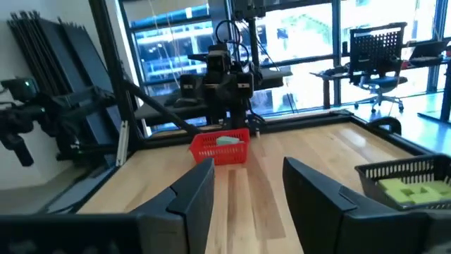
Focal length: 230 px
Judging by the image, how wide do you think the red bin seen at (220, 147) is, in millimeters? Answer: 148
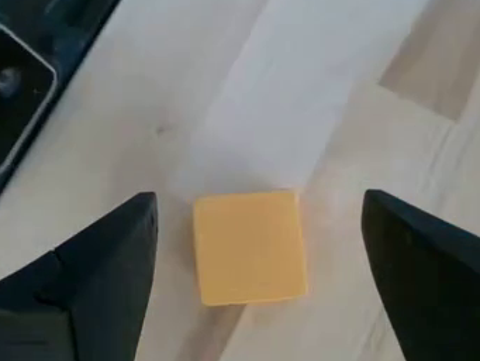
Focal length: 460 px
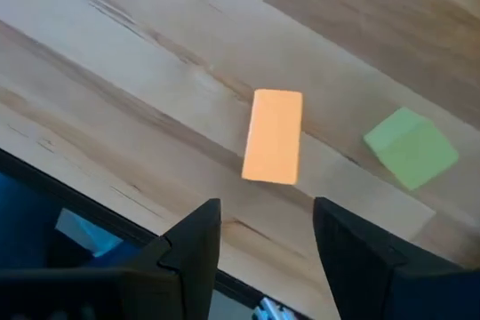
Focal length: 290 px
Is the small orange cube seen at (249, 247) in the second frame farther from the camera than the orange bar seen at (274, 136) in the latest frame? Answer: No
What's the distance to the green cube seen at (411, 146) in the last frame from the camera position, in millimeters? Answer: 146
